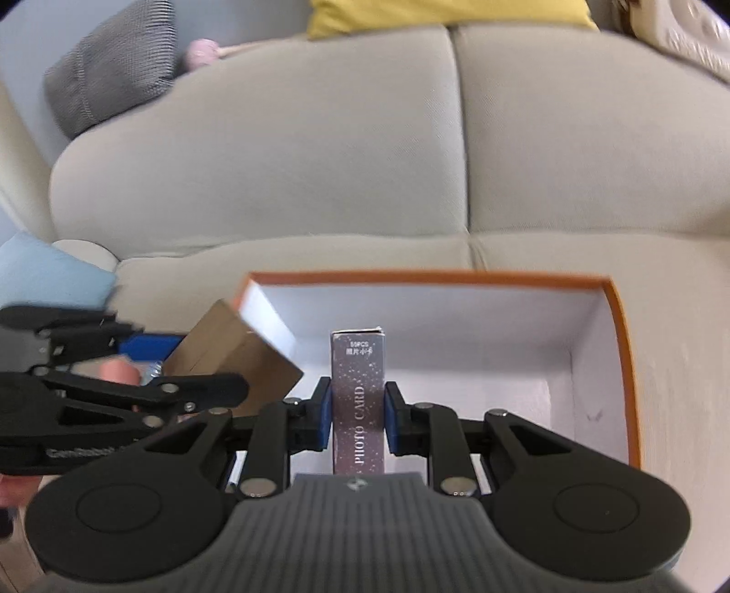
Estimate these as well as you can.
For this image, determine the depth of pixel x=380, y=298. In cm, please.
22.7 centimeters
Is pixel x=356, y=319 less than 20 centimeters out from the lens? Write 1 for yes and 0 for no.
0
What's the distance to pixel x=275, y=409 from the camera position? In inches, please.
3.7 inches
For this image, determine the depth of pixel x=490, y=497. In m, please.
0.054 meters
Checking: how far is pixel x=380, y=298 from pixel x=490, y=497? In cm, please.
18.0 centimeters
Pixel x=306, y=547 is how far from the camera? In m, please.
0.042 meters
